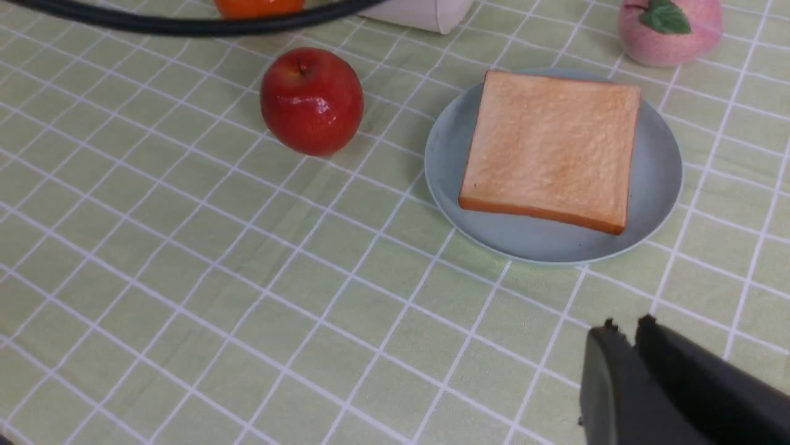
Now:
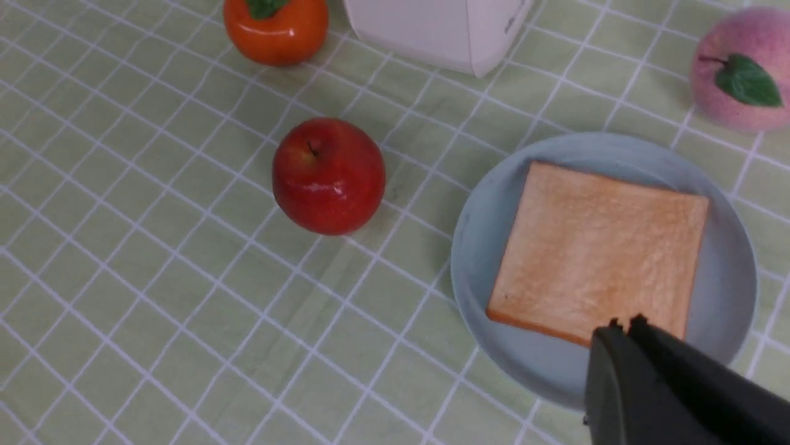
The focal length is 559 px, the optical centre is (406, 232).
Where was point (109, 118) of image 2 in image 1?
[92, 79]
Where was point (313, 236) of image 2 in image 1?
[296, 159]
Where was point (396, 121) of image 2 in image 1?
[369, 71]
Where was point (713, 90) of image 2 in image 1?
[637, 27]
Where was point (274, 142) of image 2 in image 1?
[254, 91]
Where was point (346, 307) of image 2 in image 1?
[328, 213]
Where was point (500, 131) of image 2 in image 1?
[461, 76]
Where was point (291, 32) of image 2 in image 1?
[272, 0]
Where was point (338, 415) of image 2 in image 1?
[324, 298]
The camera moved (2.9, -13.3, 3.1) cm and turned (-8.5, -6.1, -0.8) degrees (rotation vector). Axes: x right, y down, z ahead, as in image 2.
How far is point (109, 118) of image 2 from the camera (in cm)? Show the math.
Match in image 1: (92, 79)
Lens distortion: small
Without the rotation = (92, 79) rotated by (8.5, 6.1, 0.8) degrees = (155, -8)
Disparity in y = -8 - 118 = -126 px
Pixels from centre = -8 - 232 = -240 px
Depth = (focal length · move down - pixels from centre · move ahead) / disparity = (559 · (-13.3) - (-240) · 3.1) / (-126) = (-7434.7 - (-744)) / (-126) = -6690.7 / (-126) = 53.1 cm
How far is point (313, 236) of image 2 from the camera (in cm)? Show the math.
Match in image 1: (296, 159)
Lens distortion: small
Without the rotation = (296, 159) rotated by (8.5, 6.1, 0.8) degrees = (356, 73)
Disparity in y = 73 - 236 = -163 px
Pixels from centre = 73 - 232 = -159 px
Depth = (focal length · move down - pixels from centre · move ahead) / disparity = (559 · (-13.3) - (-159) · 3.1) / (-163) = (-7434.7 - (-492.9)) / (-163) = -6941.8 / (-163) = 42.6 cm
